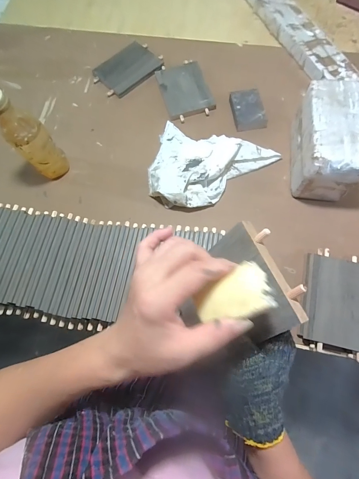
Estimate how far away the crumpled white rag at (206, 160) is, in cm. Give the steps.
Endpoints: (155, 158), (281, 158)
True size ≈ 27.1 cm
Size in the image = 281 - 155 = 126 px
Focal length ≈ 270 px
Depth = focal length * true size / size in the image = 270 * 27.1 / 126 = 58.1 cm
